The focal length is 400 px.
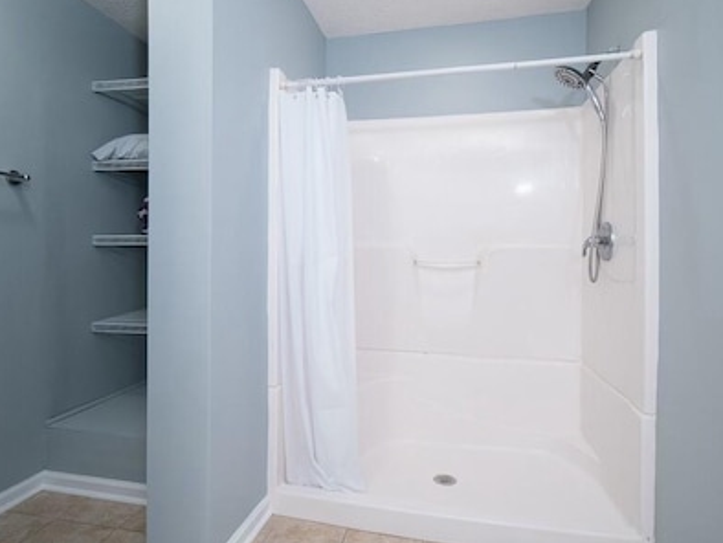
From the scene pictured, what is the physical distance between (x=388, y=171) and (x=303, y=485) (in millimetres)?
1565

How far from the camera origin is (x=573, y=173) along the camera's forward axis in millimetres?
2025

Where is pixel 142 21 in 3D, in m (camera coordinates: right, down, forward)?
(-1.17, -1.34, 2.07)

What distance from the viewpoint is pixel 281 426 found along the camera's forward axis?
168cm

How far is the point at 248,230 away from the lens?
4.76 feet

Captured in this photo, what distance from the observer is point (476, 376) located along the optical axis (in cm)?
217

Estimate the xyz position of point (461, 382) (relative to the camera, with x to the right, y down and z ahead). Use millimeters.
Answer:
(527, 577, 2182)

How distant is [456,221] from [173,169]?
1450mm

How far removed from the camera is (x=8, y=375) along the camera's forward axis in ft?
5.45

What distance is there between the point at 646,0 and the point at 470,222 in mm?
1119

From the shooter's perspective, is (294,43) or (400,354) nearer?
(294,43)

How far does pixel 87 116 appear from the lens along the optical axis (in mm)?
1943

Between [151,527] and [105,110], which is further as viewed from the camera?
[105,110]

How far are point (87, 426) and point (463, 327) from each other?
1.83 m

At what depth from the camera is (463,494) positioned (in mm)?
1732

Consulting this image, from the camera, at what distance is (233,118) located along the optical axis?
51.3 inches

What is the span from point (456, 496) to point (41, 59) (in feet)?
8.41

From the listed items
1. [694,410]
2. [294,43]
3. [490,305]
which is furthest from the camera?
[490,305]

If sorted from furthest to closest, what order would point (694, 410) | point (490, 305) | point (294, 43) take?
point (490, 305) > point (294, 43) > point (694, 410)

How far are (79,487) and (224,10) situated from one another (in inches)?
78.3

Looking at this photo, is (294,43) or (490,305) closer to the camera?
(294,43)

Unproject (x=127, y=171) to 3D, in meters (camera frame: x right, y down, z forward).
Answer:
(-1.25, -0.54, 2.12)

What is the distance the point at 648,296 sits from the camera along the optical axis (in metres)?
1.33
